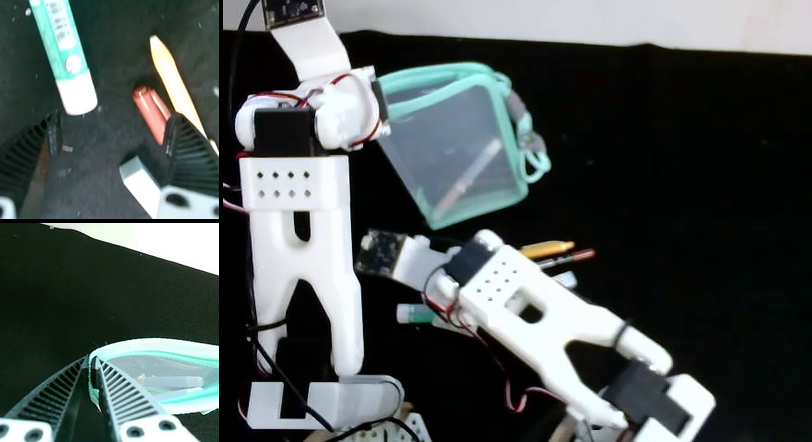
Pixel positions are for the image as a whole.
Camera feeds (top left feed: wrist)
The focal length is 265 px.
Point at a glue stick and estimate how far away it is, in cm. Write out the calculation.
Location: (58, 36)
Opposite edges: (43, 43), (78, 34)
Apparent size = sqrt((78 - 43)**2 + (43 - 34)**2) = 36 px
Actual size ~ 2.1 cm
Distance from the camera = focal length * actual size / apparent size = 265 * 2.1 / 36 = 15.5 cm
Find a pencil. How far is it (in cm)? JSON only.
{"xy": [175, 80], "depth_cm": 16.4}
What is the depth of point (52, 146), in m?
0.122
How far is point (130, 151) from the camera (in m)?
0.188
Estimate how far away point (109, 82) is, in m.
0.171
